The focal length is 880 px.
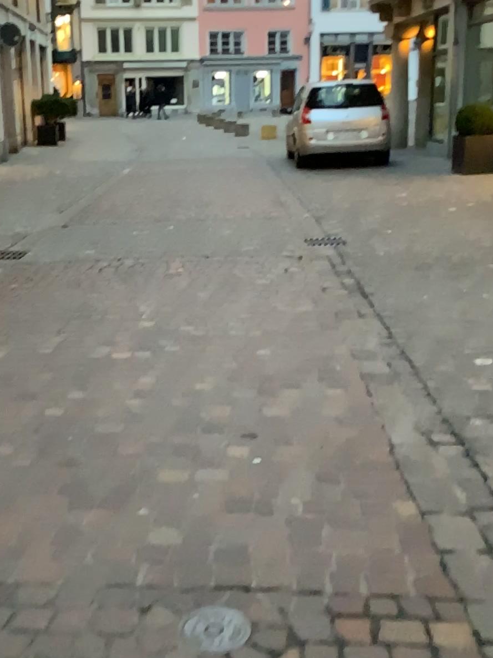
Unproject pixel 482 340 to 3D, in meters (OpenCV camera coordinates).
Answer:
(1.19, 0.06, 4.52)

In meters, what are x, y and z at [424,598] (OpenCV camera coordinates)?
(0.46, 0.70, 2.37)

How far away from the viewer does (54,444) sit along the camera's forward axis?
3.34 metres

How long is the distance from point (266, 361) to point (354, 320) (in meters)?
0.86

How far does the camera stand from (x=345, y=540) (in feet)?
8.70

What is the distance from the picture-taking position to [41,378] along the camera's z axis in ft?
13.4

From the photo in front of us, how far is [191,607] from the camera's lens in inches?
90.2

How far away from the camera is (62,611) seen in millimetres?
2268

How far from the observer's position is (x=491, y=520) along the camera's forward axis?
9.18ft

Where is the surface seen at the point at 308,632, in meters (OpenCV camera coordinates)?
(0.15, 0.74, 2.20)

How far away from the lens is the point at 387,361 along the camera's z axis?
4.29m

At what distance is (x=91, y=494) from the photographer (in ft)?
9.59

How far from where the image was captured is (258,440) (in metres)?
3.38

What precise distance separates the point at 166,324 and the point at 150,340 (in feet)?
0.98
